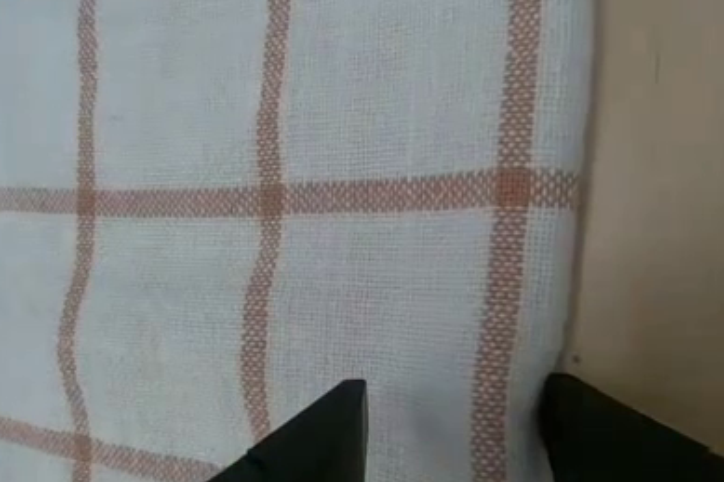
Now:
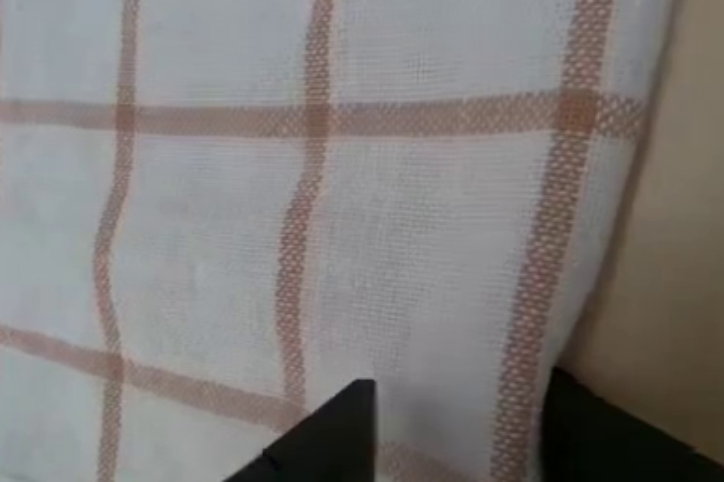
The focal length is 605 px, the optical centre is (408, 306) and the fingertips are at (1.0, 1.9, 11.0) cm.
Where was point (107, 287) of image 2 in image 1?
[71, 369]
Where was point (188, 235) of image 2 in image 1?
[152, 314]
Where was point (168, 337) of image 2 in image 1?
[136, 416]
